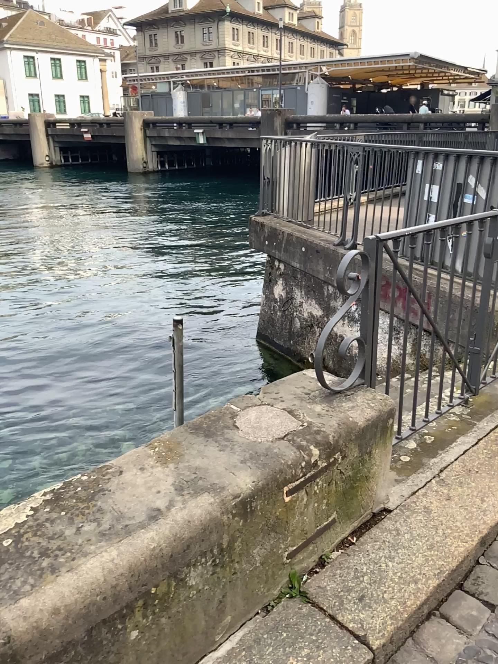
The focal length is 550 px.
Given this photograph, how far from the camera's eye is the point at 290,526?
1.77 meters

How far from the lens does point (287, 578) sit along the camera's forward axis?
5.87ft

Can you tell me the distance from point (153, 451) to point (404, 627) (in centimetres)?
96

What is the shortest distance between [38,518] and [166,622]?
0.43 meters

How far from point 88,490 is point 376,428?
1044 millimetres

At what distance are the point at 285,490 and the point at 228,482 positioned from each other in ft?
0.70

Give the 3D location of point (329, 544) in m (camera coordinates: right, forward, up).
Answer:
(0.29, 1.96, -0.78)

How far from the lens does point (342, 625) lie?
167 centimetres

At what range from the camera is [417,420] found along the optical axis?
2.79m

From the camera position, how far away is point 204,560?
4.92 ft

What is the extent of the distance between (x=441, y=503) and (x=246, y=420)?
0.91 metres

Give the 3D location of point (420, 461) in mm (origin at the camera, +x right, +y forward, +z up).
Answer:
(769, 2469, -611)

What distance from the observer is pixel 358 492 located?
6.77 feet

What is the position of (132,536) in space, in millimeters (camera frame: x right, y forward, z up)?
(-285, 1363, -523)

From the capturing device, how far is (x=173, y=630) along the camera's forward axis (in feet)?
4.82

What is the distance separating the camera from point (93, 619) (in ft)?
4.10

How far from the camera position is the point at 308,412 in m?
1.97
